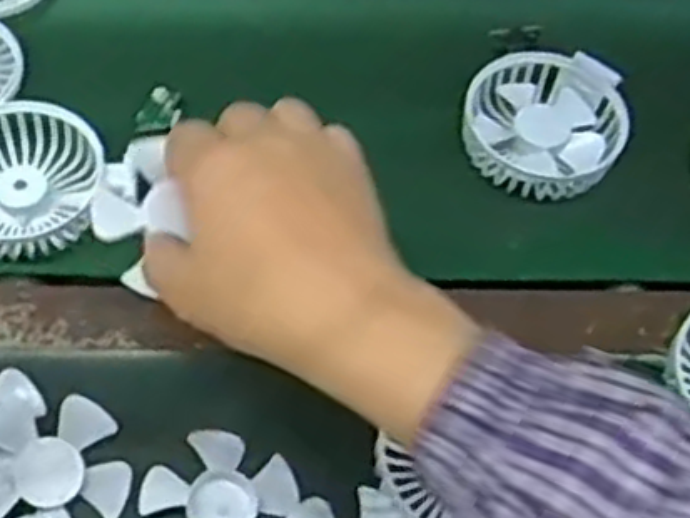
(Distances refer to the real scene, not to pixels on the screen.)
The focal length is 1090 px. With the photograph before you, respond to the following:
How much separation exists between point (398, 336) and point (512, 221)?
28.5cm

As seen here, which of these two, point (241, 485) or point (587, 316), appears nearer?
point (241, 485)

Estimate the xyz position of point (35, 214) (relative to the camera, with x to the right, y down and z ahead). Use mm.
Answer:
(-165, -24, 574)

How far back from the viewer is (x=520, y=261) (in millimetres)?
613

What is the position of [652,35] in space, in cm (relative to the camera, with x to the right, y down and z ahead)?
(19.4, -14.1, 70.3)

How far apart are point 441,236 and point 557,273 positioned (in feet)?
0.218

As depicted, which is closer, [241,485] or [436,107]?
[241,485]

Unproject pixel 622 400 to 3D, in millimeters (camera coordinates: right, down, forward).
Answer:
(84, 43, 337)

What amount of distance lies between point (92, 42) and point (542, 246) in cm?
30.5

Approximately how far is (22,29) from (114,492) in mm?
326

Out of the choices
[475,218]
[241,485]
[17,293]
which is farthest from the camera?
[475,218]

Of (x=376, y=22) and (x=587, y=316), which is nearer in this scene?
(x=587, y=316)

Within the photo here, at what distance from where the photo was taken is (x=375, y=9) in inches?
27.15

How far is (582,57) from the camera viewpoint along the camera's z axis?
0.653 metres

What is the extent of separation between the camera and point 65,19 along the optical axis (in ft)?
2.239

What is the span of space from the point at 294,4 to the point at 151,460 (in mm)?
323

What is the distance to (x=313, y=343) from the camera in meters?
0.360

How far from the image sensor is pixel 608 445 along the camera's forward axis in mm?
324

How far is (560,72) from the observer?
648 mm

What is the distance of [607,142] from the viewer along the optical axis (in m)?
0.623

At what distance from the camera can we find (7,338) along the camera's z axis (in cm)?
54.0

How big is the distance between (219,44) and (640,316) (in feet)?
0.985

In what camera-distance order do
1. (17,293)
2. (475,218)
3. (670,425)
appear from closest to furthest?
(670,425), (17,293), (475,218)
